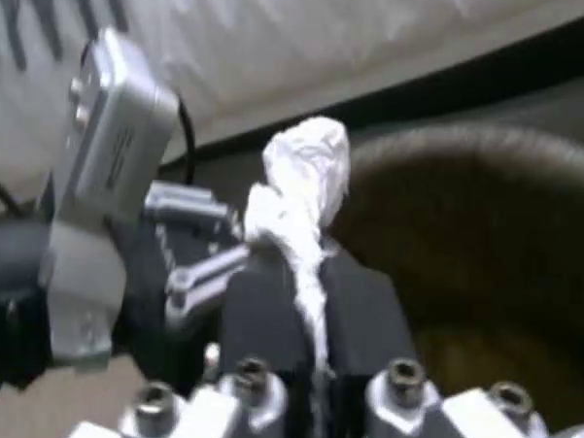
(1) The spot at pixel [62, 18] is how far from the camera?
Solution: It's about 26.2in away.
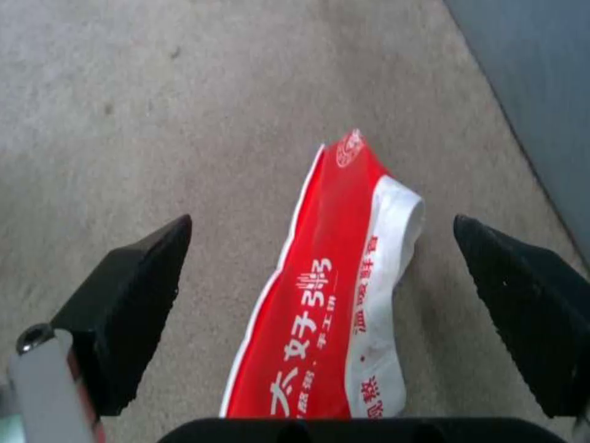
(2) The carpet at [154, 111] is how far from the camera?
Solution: It's about 10.5in away.
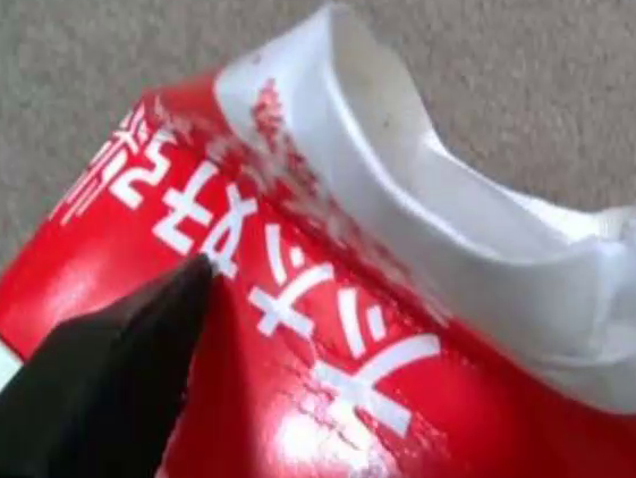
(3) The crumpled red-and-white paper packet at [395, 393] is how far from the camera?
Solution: It's about 4.1in away.
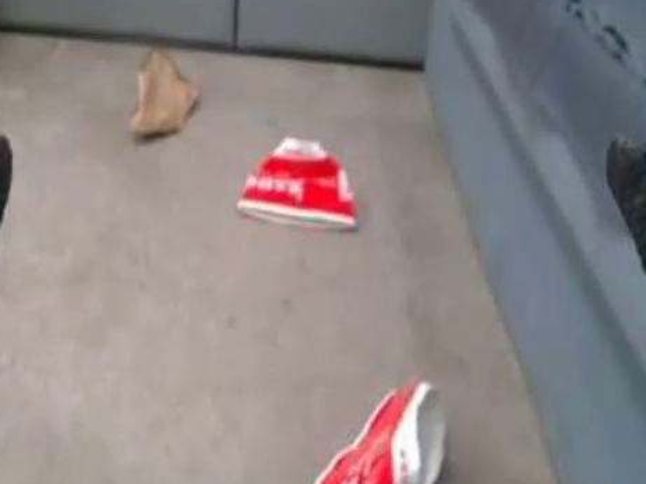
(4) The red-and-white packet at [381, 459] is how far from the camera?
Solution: It's about 24.6in away.
